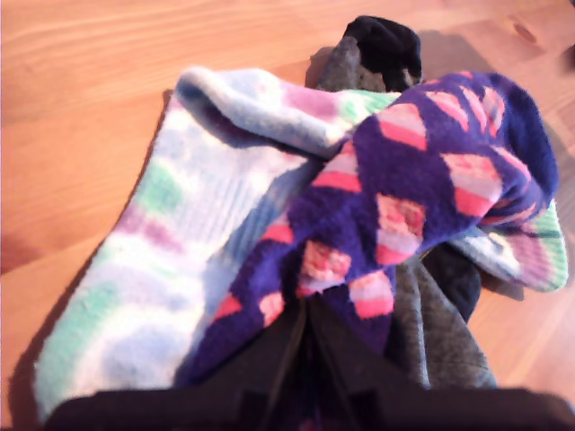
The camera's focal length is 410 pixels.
How far away does the navy-purple sock @ (404, 206) sit from the point where this was shot? Answer in cm.
=> In camera coordinates, the navy-purple sock @ (404, 206) has a depth of 12.9 cm.
Is the camera closer to the point at (159, 109) than to the point at (101, 289)? Write 1 for yes and 0 for no.
=> 0
camera to the dark grey sock @ (430, 332) distance pls
Answer in cm.
=> The range from the camera to the dark grey sock @ (430, 332) is 16.0 cm.
Could you estimate how far the point at (320, 95) is from the camera? Answer in cm.
=> The camera sees the point at (320, 95) at a depth of 16.6 cm.
